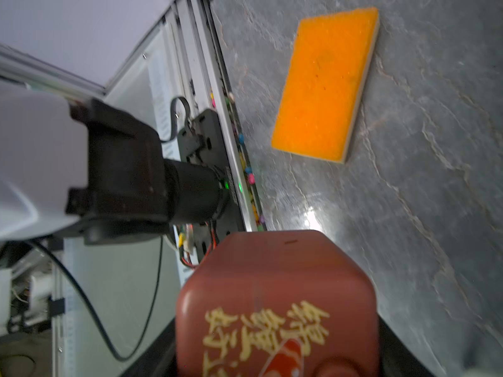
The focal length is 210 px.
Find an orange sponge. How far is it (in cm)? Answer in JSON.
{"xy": [335, 40], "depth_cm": 17.2}
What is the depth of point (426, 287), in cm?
14.3
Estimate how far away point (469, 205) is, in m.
0.135
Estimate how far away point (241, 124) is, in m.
0.241
